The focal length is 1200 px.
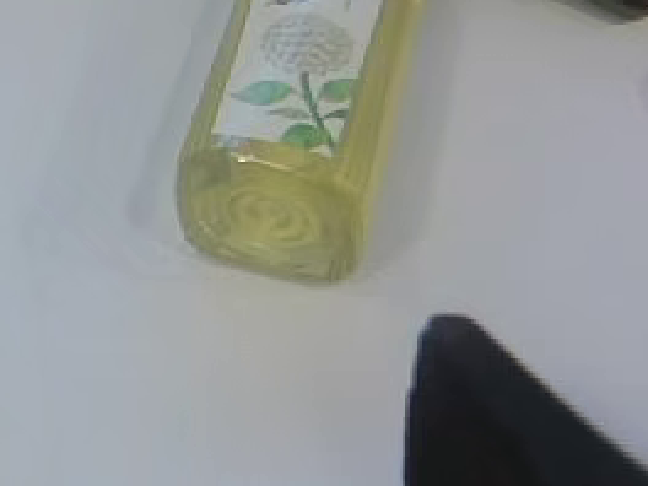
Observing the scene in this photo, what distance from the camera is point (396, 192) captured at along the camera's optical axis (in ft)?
1.398

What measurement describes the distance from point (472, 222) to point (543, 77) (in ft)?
0.233

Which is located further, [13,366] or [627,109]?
[627,109]

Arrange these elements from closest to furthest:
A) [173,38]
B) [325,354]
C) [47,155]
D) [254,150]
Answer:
1. [254,150]
2. [325,354]
3. [47,155]
4. [173,38]

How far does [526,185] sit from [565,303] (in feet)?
0.150

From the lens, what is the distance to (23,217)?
16.12 inches

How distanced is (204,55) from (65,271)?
105mm

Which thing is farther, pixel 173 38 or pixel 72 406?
pixel 173 38

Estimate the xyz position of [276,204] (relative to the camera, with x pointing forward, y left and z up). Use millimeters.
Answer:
(367, 14, 11)

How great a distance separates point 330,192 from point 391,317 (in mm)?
61

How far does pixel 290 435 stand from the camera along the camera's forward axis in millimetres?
378

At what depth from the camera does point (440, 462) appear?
4.40 inches

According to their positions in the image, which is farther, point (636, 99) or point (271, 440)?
point (636, 99)

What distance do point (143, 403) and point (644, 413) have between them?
0.151 meters

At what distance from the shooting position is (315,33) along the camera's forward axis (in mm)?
379

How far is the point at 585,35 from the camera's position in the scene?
46.9 cm

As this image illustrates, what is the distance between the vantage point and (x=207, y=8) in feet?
1.523

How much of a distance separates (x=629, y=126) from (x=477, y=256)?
0.081 m

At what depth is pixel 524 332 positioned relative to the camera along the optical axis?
403 millimetres

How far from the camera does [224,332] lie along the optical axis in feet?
1.290

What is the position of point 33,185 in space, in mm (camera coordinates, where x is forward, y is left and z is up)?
(416, 101, 19)

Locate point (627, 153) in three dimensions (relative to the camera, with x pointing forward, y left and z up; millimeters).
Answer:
(442, -105, 32)

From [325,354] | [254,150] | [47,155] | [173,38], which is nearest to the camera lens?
[254,150]
